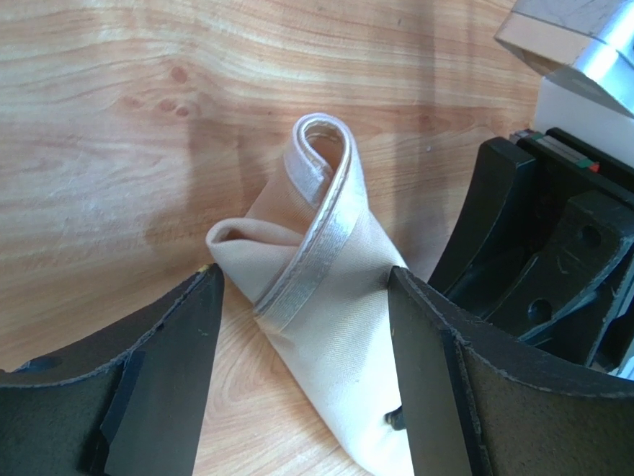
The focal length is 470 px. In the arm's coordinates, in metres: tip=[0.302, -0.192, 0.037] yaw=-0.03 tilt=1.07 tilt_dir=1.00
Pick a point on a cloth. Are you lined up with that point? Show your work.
Cloth: at (305, 254)
Going straight down, the gripper lands at: (304, 280)
Offset right in the image ≈ -0.009 m
Offset up in the image ≈ 0.010 m
Image right, in the arm's axes = (cos(yaw), sin(yaw)) = (cos(-0.03), sin(-0.03)) = (1.000, -0.030)
Image up, in the arm's axes = (-sin(yaw), cos(yaw)) = (0.030, 1.000)
Move = offset right × image right + offset up × image up = -0.009 × (1.000, -0.030) + 0.010 × (0.030, 1.000) = (-0.009, 0.010) m
Goal = tip + move = (0.302, -0.192) + (-0.009, 0.010) = (0.293, -0.182) m
Length of the move = √((-0.009)² + 0.010²) = 0.013 m
Lined up (within 0.02 m)? 0.013 < 0.02, so yes
